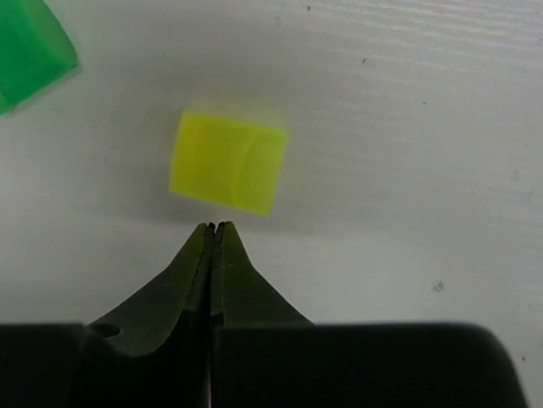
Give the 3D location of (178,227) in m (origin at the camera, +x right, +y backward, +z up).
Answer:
(-0.032, -0.171, -0.008)

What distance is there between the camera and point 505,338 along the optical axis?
18.9cm

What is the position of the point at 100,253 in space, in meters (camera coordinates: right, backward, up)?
(-0.061, -0.178, -0.018)

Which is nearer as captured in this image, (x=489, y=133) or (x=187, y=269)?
(x=187, y=269)

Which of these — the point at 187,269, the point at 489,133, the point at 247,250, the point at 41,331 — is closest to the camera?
the point at 41,331

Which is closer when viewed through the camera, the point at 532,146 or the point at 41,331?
the point at 41,331

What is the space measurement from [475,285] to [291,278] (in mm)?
62

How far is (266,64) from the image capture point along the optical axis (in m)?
0.14

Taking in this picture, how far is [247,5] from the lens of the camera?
0.14m

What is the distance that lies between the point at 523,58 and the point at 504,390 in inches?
5.13

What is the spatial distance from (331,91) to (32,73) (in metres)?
0.08

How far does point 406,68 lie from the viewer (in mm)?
142

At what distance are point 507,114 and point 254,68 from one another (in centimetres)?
7.4

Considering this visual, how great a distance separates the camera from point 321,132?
0.15 m

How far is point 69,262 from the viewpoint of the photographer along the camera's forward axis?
180mm

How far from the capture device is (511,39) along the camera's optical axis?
0.14m

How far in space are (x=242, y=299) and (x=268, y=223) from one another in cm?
8.1

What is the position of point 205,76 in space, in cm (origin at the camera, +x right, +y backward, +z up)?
(-2.0, -14.5, 3.7)

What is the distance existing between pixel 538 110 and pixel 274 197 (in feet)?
0.27

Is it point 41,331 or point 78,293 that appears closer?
point 41,331

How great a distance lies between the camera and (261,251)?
174 millimetres

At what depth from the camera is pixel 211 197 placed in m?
0.15

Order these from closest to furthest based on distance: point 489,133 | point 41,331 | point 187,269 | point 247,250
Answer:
point 41,331 → point 187,269 → point 489,133 → point 247,250
